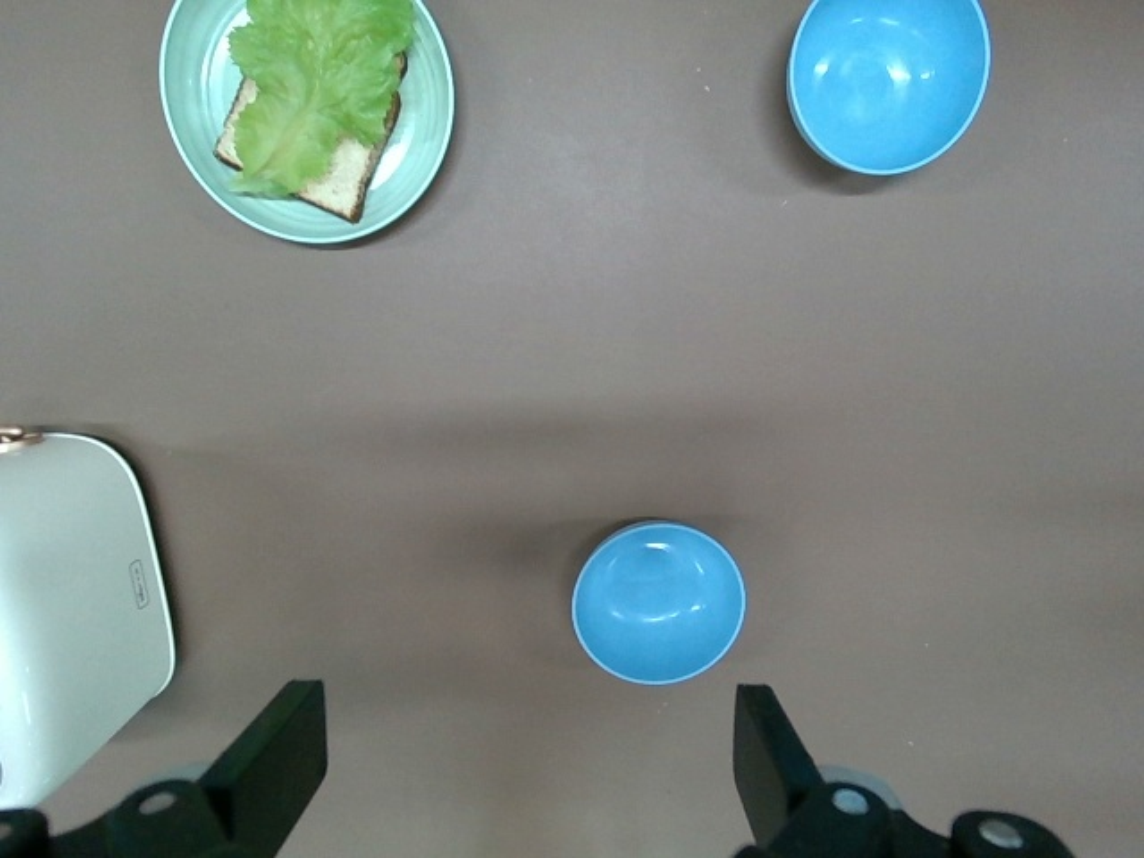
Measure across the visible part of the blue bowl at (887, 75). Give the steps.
True size ≈ 13.1 cm
Edges: (787, 87), (985, 87)
Apparent size = 985 − 787 = 198 px
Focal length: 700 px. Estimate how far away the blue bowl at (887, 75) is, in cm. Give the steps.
Distance from the camera = focal length × true size / apparent size = 700 × 13.1 / 198 = 46.3 cm
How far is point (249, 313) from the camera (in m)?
0.525
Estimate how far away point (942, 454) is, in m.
0.565
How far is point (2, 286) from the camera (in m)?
0.516
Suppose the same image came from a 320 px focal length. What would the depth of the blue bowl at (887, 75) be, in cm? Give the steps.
Distance from the camera = focal length × true size / apparent size = 320 × 13.1 / 198 = 21.2 cm
